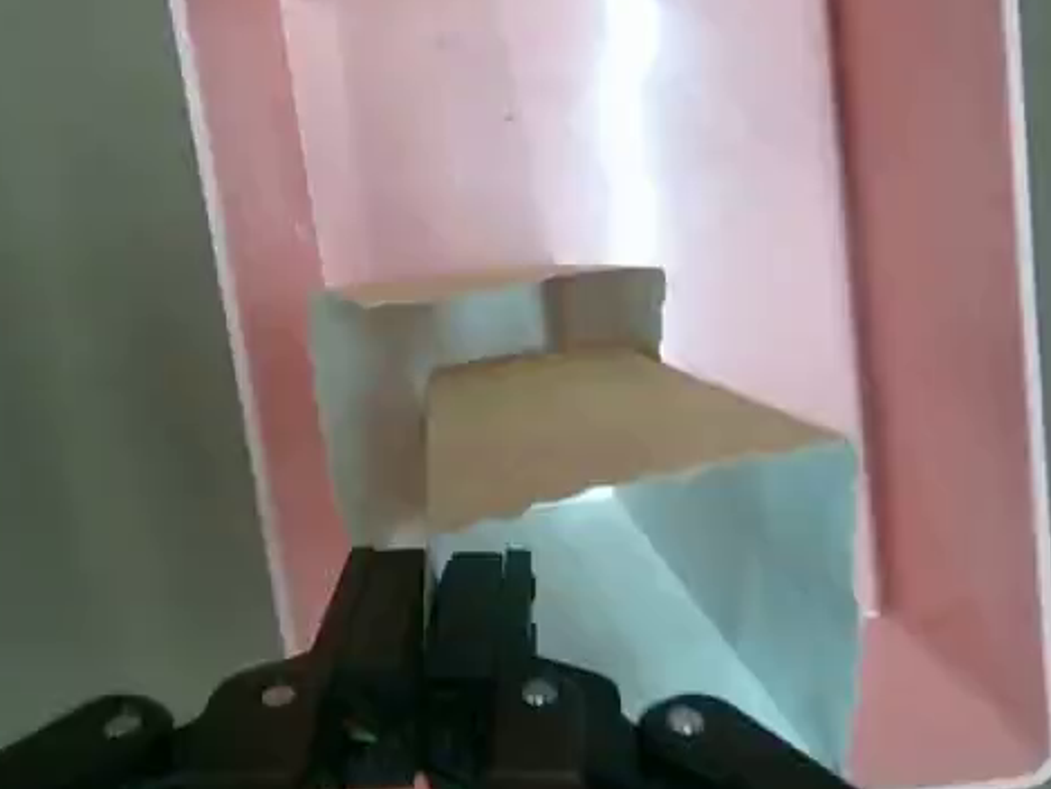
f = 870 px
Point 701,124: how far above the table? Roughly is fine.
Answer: 0 cm.
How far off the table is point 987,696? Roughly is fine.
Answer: 7 cm.
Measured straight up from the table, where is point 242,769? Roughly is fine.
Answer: 27 cm.
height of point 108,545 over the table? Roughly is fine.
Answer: 0 cm.
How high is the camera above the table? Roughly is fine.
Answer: 36 cm.
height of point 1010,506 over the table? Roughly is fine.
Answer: 9 cm.
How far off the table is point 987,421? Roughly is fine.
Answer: 8 cm.
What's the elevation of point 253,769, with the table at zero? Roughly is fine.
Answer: 27 cm.
